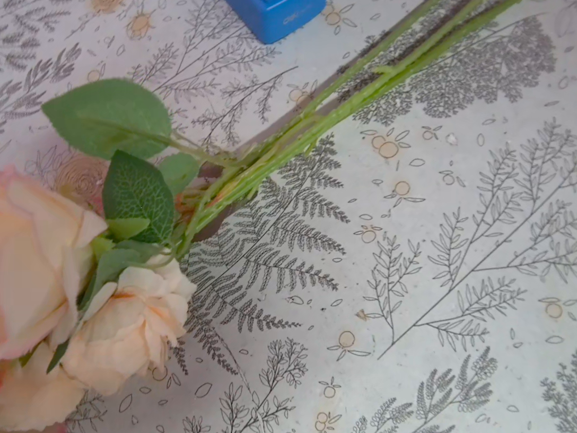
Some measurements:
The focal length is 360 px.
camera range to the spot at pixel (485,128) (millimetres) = 219
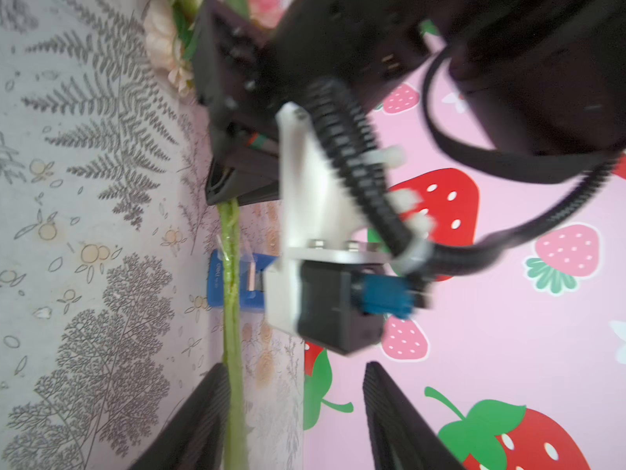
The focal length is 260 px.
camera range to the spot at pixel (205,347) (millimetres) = 240
